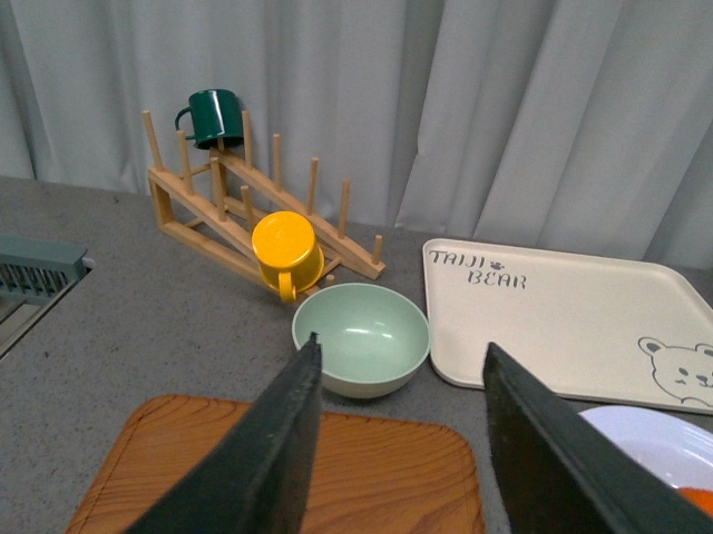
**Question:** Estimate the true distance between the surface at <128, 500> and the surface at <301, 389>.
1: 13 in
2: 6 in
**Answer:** 1

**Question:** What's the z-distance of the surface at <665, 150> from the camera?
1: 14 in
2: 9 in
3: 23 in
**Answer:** 3

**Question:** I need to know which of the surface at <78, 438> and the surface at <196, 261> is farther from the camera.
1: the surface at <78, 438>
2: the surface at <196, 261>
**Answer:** 2

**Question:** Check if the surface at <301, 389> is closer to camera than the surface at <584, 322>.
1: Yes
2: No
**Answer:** 1

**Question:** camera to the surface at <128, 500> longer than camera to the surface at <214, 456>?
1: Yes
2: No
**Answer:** 1

